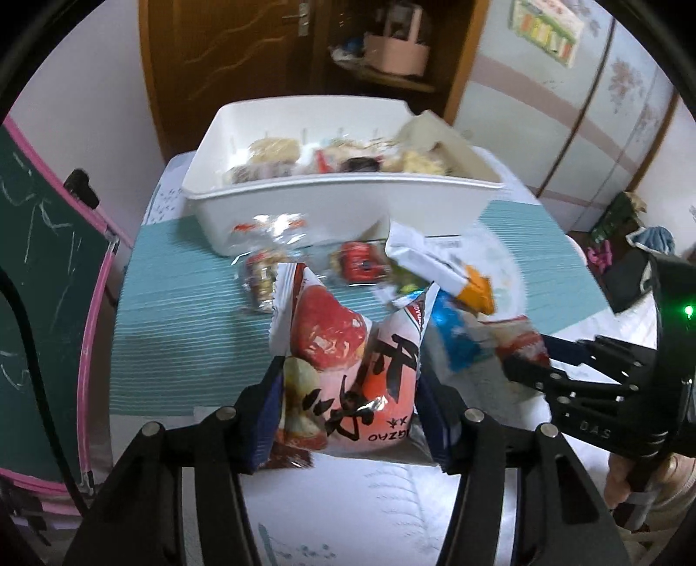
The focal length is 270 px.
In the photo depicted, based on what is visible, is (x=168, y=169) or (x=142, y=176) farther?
(x=142, y=176)

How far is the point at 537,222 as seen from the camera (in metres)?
0.355

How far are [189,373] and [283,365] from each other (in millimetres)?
135

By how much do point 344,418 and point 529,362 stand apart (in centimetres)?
14.5

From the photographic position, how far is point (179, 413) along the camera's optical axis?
16.3 centimetres

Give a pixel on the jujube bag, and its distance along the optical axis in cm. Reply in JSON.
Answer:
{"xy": [348, 362], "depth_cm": 9.4}

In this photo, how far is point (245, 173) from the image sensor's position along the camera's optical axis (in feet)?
0.836

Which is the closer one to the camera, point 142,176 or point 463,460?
point 463,460

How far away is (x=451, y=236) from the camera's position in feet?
0.975

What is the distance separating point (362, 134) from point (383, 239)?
23.2 centimetres

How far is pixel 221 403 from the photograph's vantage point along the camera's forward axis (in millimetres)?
174

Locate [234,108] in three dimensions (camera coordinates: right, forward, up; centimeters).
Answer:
(-16.0, 29.3, 26.9)

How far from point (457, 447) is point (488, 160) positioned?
575mm

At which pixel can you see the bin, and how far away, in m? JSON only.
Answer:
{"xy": [344, 209], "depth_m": 0.224}

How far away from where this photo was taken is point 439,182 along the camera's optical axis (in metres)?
0.213

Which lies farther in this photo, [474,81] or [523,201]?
[474,81]

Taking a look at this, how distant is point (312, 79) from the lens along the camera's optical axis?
39.20 inches

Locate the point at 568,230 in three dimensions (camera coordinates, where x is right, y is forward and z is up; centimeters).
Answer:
(172.9, 149.2, 49.8)

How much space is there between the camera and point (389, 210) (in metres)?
0.235
